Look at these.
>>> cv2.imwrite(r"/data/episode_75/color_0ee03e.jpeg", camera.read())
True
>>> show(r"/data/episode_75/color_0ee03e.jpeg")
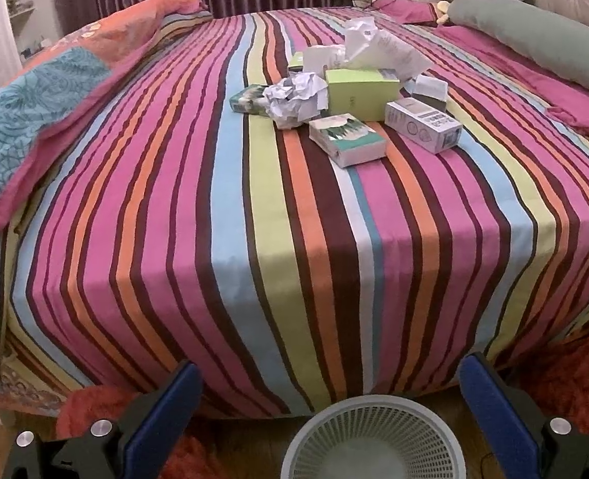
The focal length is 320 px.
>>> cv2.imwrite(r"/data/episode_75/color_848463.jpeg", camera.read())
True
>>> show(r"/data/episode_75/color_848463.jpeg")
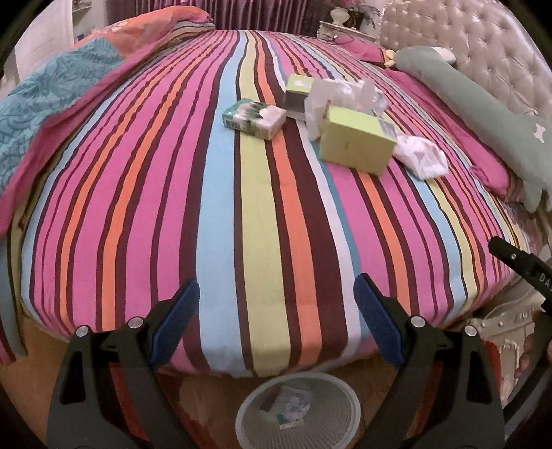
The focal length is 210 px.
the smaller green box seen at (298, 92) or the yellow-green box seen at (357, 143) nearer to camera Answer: yellow-green box
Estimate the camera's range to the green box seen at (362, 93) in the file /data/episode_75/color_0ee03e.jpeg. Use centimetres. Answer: 33.4
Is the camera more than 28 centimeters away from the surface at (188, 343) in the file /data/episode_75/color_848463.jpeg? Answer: no
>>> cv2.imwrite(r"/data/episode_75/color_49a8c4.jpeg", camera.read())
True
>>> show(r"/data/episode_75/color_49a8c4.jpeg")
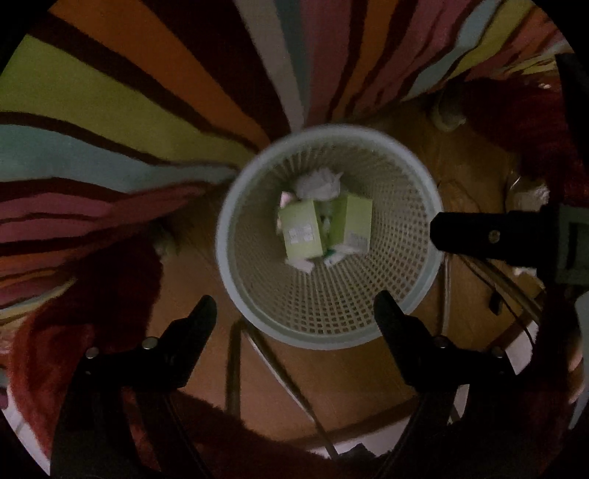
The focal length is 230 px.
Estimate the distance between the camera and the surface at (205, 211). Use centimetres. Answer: 44.1
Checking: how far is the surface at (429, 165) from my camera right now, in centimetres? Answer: 42.3
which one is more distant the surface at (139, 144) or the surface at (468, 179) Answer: surface at (468, 179)
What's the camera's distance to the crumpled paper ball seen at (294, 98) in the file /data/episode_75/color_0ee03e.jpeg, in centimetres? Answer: 32.1
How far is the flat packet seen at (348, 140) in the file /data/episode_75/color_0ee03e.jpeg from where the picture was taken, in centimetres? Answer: 28.9
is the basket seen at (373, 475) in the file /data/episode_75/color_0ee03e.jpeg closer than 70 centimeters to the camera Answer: yes
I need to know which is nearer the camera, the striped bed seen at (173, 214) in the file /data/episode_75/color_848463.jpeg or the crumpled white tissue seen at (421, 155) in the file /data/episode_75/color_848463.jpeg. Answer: striped bed
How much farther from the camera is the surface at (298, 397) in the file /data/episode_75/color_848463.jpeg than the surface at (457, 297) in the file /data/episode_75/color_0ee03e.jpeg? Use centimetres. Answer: 11.4
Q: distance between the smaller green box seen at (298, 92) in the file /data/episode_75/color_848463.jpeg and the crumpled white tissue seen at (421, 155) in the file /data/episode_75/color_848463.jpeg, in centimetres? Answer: 19.7
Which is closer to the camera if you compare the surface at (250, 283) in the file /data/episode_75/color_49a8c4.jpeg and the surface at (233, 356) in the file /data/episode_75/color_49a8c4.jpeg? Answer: surface at (250, 283) in the file /data/episode_75/color_49a8c4.jpeg
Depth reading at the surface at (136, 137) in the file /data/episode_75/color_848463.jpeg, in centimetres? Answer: 22.6
